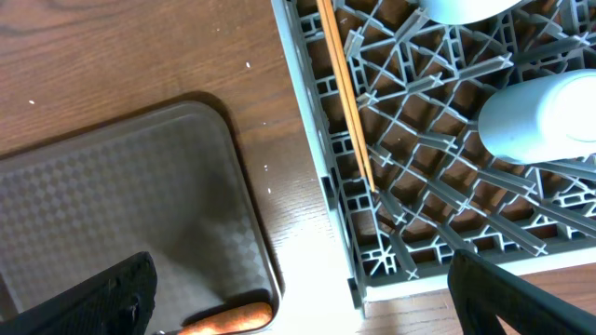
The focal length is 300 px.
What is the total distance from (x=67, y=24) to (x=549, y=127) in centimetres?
50.3

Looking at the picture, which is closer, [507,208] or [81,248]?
[507,208]

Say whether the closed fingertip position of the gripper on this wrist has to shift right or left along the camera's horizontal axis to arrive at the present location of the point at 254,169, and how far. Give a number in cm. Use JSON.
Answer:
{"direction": "left", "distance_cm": 4.9}

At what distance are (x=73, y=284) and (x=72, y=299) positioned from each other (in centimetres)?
46.6

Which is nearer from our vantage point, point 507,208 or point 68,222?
point 507,208

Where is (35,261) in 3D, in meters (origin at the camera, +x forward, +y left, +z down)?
(0.424, 0.367, 0.135)

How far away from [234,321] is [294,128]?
254mm

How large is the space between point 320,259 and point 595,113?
0.28 m

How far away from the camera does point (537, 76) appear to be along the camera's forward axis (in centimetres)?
29.7

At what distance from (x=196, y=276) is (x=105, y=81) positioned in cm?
27.4

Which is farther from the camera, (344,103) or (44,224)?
(44,224)

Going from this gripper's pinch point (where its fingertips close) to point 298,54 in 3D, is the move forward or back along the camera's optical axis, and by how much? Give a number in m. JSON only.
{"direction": "forward", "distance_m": 0.159}

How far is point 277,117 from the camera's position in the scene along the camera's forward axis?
0.35 m

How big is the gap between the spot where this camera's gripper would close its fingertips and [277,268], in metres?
0.30

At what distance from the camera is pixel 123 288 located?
0.08 metres

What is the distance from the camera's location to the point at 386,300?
1.225 ft

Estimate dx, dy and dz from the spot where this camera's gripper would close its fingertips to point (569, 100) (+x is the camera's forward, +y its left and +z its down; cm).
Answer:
(10.2, -18.1, -7.8)

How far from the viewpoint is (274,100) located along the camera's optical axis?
35.1cm

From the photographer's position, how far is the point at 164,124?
37.0 cm

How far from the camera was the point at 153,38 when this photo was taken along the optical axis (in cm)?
35.7

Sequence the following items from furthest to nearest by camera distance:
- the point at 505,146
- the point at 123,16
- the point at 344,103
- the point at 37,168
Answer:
the point at 37,168
the point at 123,16
the point at 344,103
the point at 505,146

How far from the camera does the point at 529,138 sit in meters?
0.22

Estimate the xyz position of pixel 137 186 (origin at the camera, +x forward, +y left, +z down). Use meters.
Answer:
(0.387, 0.203, 0.026)

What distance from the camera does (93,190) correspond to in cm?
39.6

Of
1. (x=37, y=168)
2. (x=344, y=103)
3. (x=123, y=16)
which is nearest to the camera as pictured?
(x=344, y=103)

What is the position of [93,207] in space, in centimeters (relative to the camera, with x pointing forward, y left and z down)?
(40.0, 26.9, 5.5)

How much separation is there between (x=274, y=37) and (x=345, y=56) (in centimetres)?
8.6
